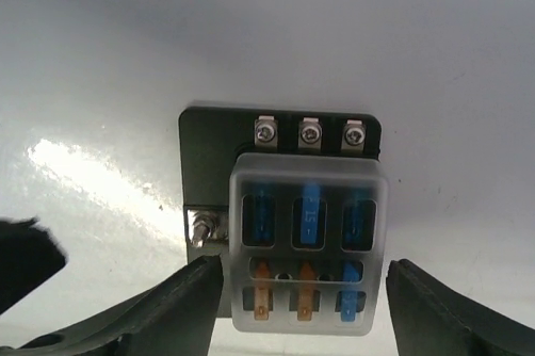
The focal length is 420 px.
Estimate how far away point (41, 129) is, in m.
0.15
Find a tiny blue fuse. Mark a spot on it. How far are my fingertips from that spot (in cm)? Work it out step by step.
Where the fingertips would meet: pixel (296, 266), depth ≈ 14.9 cm
Tiny blue fuse: pixel (312, 191), depth ≈ 13.3 cm
Forward = object depth - fingertip depth = 13.3 - 14.9 = -1.6 cm
Right of the fingertips ≈ 0.6 cm
Down from the fingertips ≈ -2.6 cm
Straight-line distance = sqrt(forward^2 + right^2 + down^2) = sqrt((-1.6)^2 + 0.6^2 + (-2.6)^2) = 3.1 cm
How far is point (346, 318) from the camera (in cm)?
14.9
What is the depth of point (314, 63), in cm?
14.3
